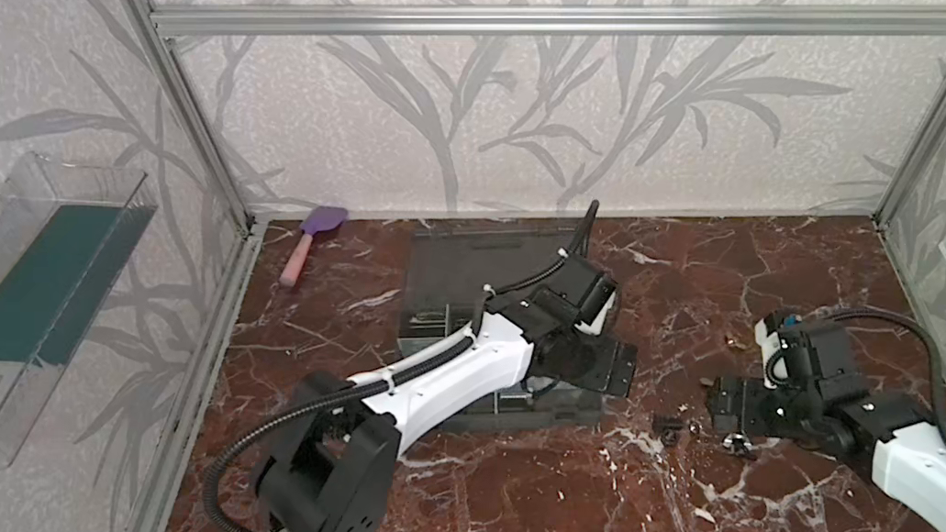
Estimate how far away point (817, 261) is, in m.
1.179
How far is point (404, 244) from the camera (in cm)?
121.4
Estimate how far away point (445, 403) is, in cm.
56.5
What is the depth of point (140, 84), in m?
0.979
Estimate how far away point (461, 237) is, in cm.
121.3
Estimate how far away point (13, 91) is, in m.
0.745
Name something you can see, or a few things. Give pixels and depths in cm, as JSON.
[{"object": "purple pink brush", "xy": [325, 216], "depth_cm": 125.5}, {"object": "aluminium frame crossbar", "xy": [918, 22], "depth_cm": 96.5}]
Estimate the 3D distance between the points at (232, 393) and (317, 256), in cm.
28.2
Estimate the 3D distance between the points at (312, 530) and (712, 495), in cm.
58.9
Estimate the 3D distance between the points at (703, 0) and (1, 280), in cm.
94.2
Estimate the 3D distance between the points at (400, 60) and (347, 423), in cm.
67.3
